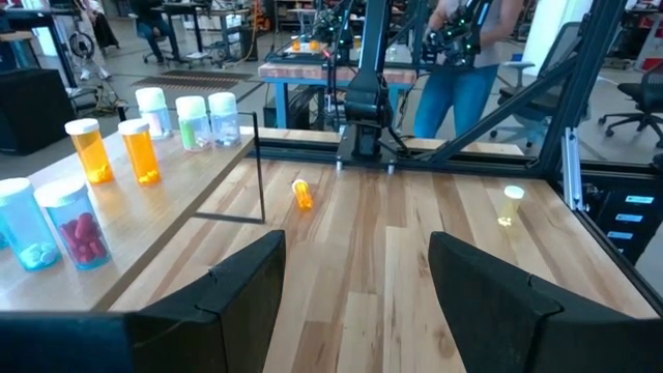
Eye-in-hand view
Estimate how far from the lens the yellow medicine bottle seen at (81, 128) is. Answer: The yellow medicine bottle seen at (81, 128) sits 320 millimetres from the camera.
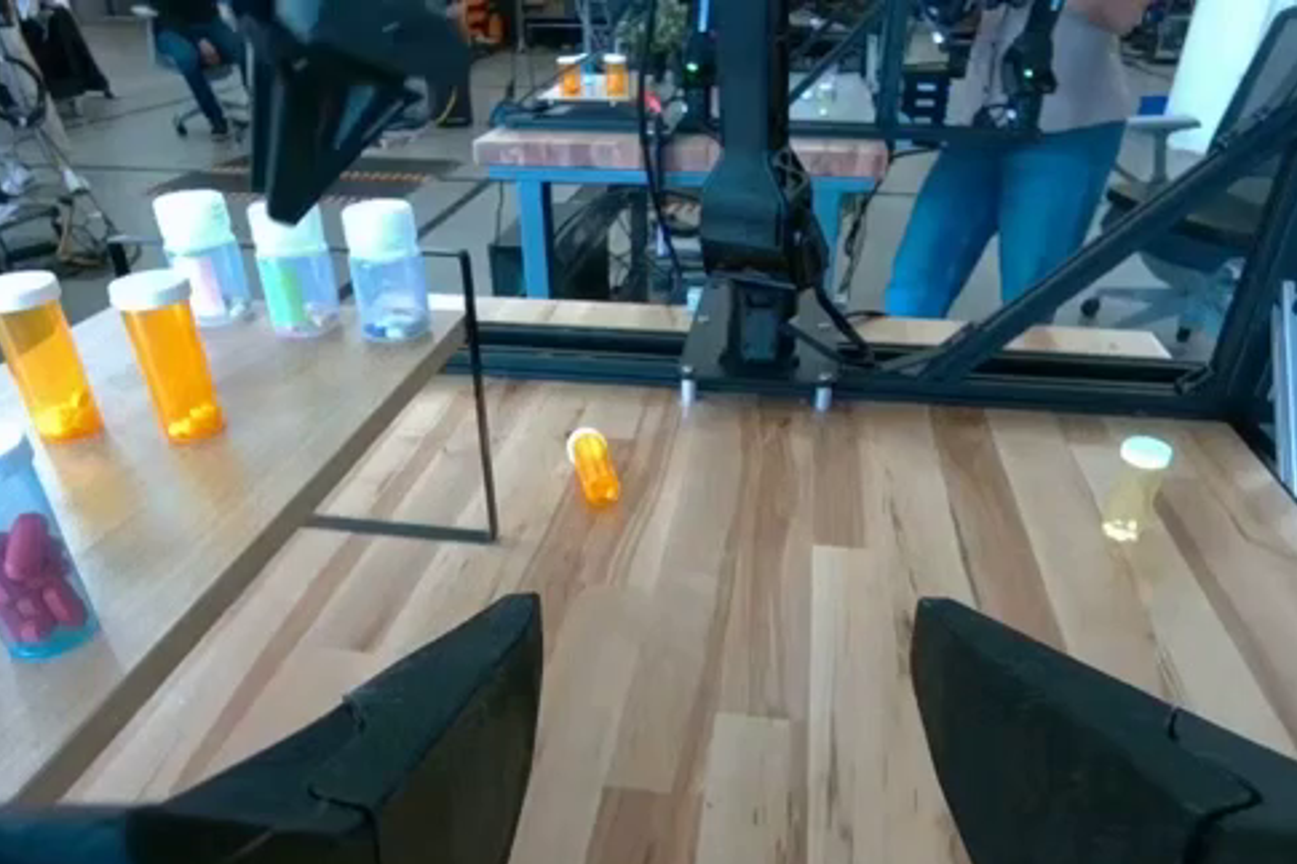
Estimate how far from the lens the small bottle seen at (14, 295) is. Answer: The small bottle seen at (14, 295) sits 316 millimetres from the camera.
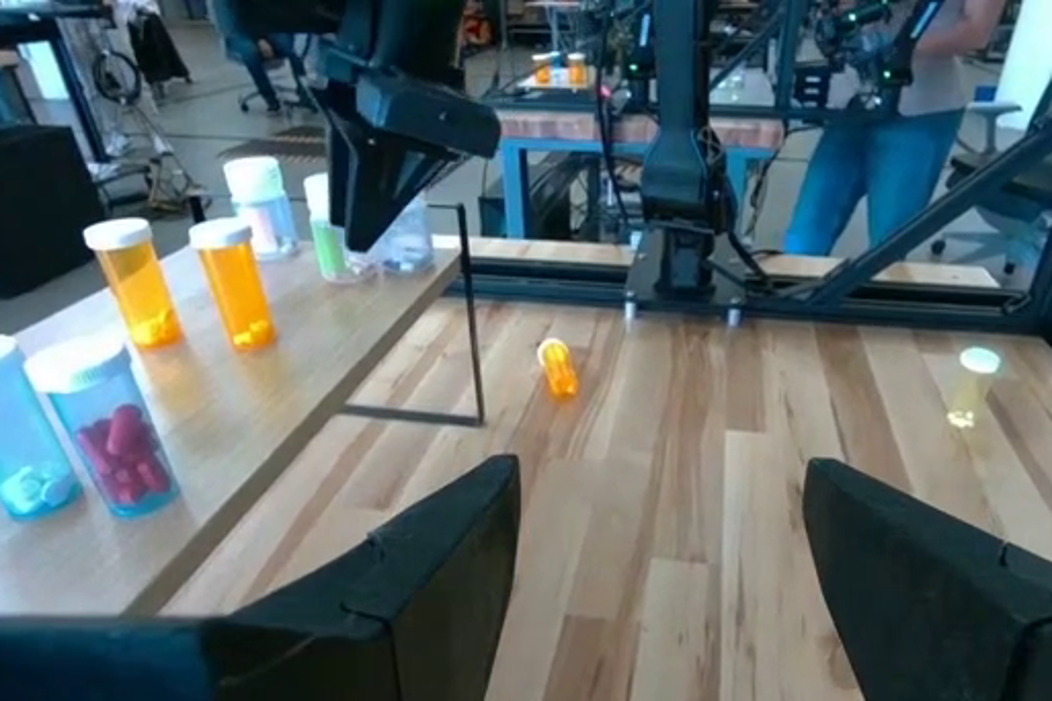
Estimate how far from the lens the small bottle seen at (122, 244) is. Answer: The small bottle seen at (122, 244) sits 319 millimetres from the camera.
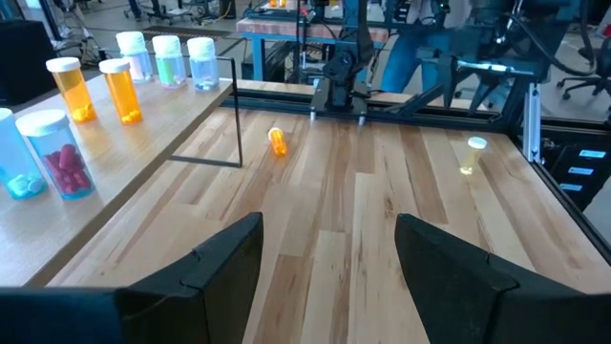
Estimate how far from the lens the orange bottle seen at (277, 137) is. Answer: The orange bottle seen at (277, 137) sits 579 millimetres from the camera.
